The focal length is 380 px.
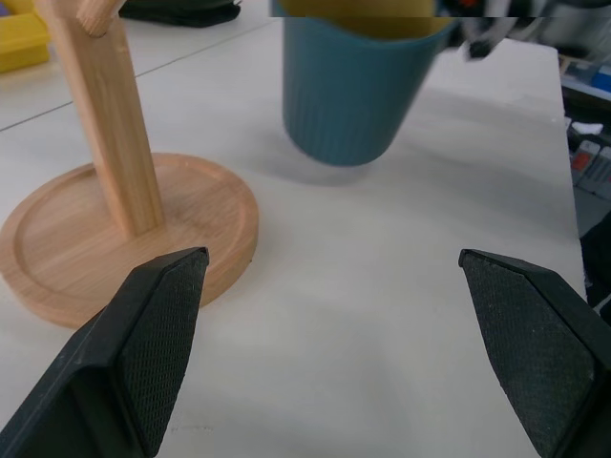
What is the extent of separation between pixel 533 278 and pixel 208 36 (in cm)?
47.4

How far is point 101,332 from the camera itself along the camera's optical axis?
0.202ft

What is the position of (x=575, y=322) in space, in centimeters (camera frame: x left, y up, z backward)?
(-4.6, -1.6, -6.4)

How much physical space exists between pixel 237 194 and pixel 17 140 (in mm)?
167

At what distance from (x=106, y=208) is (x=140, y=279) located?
15.8 centimetres

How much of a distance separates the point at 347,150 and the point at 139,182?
0.409 ft

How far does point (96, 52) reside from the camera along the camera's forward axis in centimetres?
13.7

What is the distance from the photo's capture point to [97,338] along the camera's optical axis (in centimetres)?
6.1

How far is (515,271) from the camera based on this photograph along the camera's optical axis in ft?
0.258

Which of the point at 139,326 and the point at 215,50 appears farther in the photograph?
the point at 215,50

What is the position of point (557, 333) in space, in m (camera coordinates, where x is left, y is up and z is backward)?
(-0.044, -0.018, -0.066)

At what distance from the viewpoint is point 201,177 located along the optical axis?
24.0 centimetres

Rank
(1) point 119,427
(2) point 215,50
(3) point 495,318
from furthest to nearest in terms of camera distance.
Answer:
(2) point 215,50 > (3) point 495,318 > (1) point 119,427

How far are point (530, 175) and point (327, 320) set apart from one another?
228 mm

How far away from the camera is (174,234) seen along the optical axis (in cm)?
20.4

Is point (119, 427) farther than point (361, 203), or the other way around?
point (361, 203)

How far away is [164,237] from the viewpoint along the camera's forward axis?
0.662 feet

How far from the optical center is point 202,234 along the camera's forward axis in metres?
0.206

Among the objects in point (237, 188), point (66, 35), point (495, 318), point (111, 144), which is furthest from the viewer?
point (237, 188)

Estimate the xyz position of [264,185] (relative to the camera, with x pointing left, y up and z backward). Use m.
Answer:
(0.027, 0.030, -0.255)

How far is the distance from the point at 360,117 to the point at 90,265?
0.543 ft

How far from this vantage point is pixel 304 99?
0.226 meters

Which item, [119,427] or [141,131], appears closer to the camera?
[119,427]
